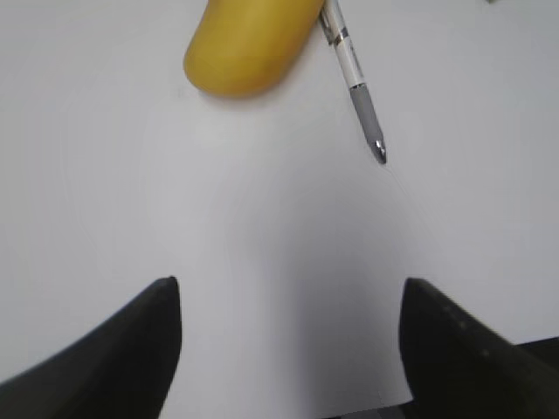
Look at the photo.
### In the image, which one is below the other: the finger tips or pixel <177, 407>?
In the image, pixel <177, 407> is below the finger tips.

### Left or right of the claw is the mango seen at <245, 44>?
The mango seen at <245, 44> is positioned to the gripper's left.

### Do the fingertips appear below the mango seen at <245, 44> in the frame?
Yes.

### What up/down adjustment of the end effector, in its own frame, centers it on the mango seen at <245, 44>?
The TCP, moving up or down in the gripper's frame to center on the mango seen at <245, 44>, needs to go 6.4 cm up.

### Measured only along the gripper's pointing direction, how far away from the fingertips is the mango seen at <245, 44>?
Along the gripper's pointing direction, the mango seen at <245, 44> lies ahead of the fingertips by 15.8 cm.

